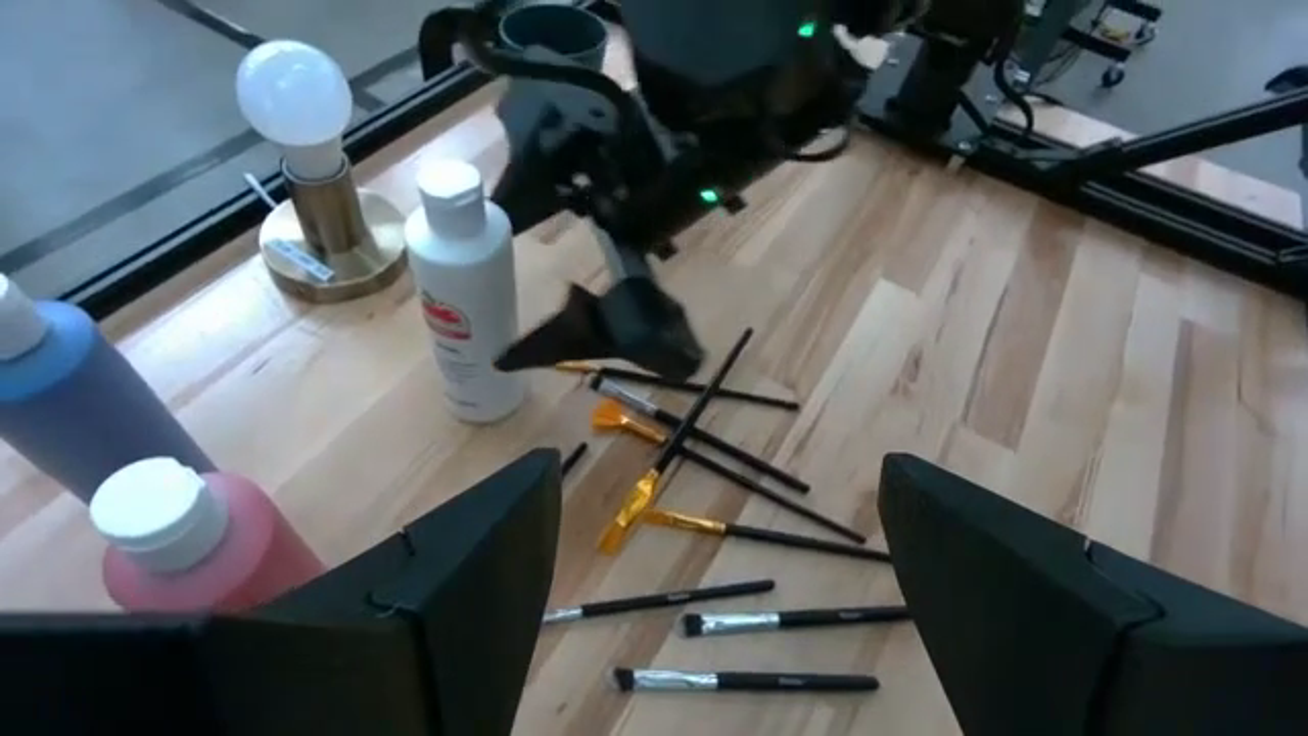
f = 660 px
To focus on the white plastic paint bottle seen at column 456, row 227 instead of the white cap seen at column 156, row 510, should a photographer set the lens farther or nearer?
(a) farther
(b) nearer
a
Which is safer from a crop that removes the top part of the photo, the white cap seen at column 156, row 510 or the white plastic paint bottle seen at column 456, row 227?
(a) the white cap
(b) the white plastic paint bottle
a
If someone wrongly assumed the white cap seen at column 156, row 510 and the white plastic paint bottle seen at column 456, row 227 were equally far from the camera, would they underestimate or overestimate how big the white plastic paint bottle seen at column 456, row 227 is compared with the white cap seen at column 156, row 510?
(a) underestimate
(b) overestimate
a
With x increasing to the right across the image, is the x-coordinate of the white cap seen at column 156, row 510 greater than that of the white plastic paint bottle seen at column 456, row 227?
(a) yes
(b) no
b
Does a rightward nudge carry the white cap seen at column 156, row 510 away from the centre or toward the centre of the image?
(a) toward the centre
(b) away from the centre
a
